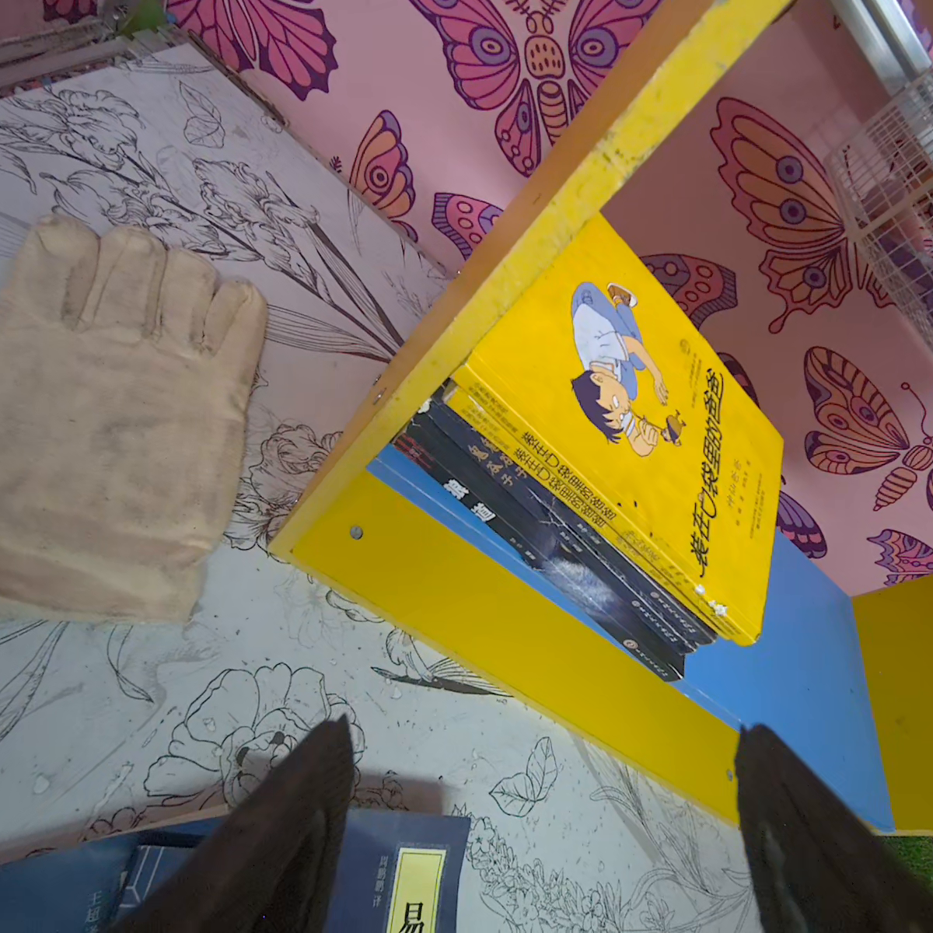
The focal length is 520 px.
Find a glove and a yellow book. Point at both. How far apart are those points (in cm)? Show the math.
Glove: pixel (55, 497), depth ≈ 27.5 cm
Yellow book: pixel (595, 386), depth ≈ 25.6 cm
Gap across the image ≈ 28.6 cm
Depth gap = 27.5 - 25.6 = 1.9 cm
Distance = √(gap across the image² + depth gap²) = √(28.6² + 1.9²) = 28.7 cm
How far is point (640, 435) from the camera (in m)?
0.27
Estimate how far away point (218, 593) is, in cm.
31.3
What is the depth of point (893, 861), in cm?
6.2
